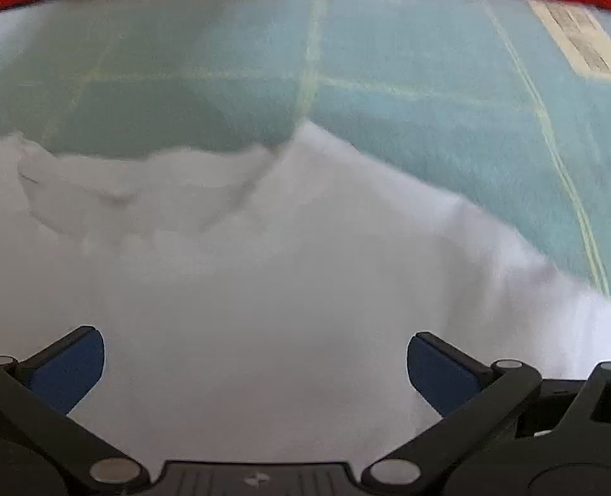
**Estimate depth: the spot at (590, 18). Report lengths in centimeters.**
37.4 cm

**Tell me the distance between the camera and the spot at (344, 396). Report lengths in centimeters.**
15.9 cm

**The spot at (514, 55) is how far from the camera in centimeters?**
31.4 cm

